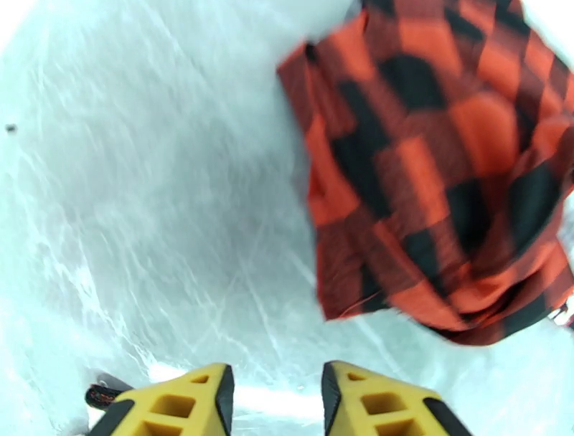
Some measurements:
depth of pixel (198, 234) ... 14 centimeters.
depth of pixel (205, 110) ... 14 centimeters.
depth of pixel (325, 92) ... 13 centimeters.
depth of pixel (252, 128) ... 14 centimeters.
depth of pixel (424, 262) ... 12 centimeters.
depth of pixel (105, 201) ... 14 centimeters.
